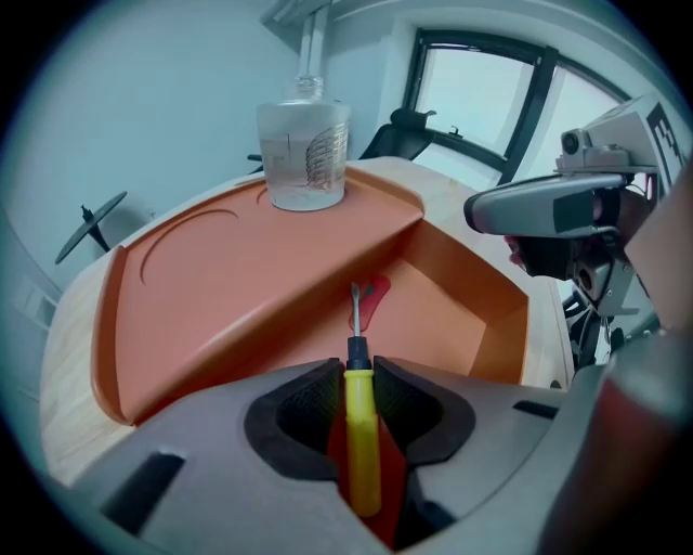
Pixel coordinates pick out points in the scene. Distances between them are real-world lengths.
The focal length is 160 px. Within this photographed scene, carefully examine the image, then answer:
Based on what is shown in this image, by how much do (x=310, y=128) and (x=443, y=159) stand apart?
143.0 cm

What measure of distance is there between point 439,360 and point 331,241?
0.409 feet

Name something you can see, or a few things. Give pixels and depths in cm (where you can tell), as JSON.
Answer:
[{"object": "orange plastic box", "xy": [476, 325], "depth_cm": 13.8}, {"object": "clear glass jar", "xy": [304, 153]}, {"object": "thin metal blade", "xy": [356, 312]}]

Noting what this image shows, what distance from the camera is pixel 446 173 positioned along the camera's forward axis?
104.0 centimetres

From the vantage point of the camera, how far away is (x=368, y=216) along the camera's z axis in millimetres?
118

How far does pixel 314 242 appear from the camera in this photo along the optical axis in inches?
3.70

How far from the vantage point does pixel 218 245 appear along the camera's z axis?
8.5cm

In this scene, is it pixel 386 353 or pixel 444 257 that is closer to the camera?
pixel 386 353

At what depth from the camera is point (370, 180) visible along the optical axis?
0.15m

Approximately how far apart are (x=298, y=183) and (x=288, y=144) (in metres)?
0.03

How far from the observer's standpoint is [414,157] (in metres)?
0.76

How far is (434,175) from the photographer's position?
1.799 ft

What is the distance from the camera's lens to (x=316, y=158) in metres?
0.09

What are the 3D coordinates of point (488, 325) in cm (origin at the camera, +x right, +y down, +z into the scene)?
(14.0, 4.9, 13.4)

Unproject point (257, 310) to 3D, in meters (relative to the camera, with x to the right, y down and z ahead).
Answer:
(-0.040, 0.014, 0.064)

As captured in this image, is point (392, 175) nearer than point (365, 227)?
No

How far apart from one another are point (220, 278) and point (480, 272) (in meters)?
0.19

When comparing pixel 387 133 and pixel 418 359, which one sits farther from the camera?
pixel 387 133
